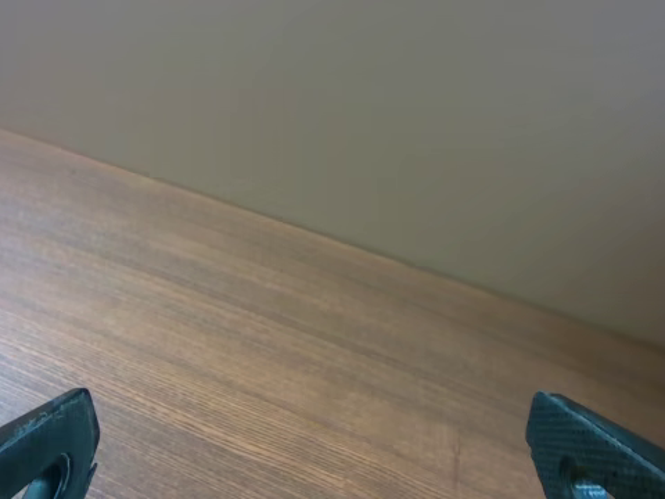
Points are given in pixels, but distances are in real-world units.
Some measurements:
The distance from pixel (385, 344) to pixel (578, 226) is 30.3 cm.
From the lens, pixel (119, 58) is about 60.2 cm away.
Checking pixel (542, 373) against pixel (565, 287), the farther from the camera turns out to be pixel (565, 287).
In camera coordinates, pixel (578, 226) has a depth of 56.0 cm.
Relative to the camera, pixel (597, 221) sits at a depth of 55.3 cm.
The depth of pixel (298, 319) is 44.3 cm.
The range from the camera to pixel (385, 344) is 44.6 cm.
